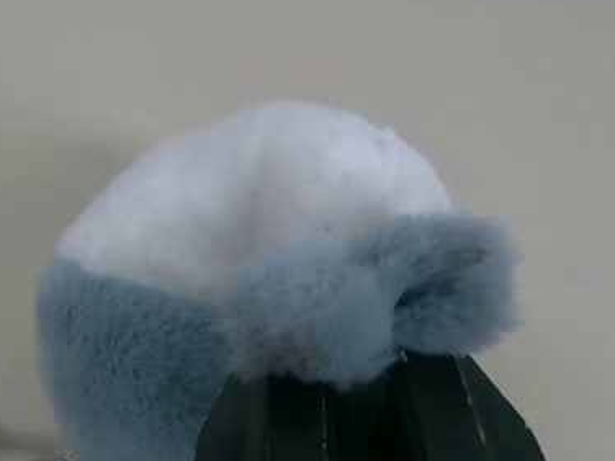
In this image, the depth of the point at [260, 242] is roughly 9.1 centimetres.
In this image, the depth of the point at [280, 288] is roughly 7.1 centimetres.
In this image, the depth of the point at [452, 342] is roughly 7.3 centimetres.
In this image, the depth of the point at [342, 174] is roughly 9.1 centimetres.
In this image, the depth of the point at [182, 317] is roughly 9.1 centimetres.
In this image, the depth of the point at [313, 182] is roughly 9.2 centimetres.
